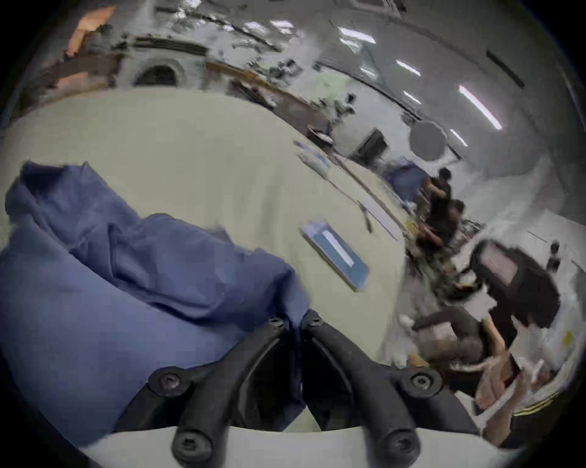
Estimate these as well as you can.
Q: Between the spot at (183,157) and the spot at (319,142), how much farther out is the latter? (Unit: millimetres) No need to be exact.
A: 3147 millimeters
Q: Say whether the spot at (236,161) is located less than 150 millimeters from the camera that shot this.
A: no
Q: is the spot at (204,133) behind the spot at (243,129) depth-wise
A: no
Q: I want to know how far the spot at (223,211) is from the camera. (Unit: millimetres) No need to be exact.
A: 207 millimeters
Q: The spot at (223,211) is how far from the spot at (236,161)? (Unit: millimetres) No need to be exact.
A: 136 millimeters
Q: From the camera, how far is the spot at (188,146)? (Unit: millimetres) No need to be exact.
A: 241 millimeters
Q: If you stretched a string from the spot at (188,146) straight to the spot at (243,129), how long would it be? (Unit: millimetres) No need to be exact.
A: 224 millimeters
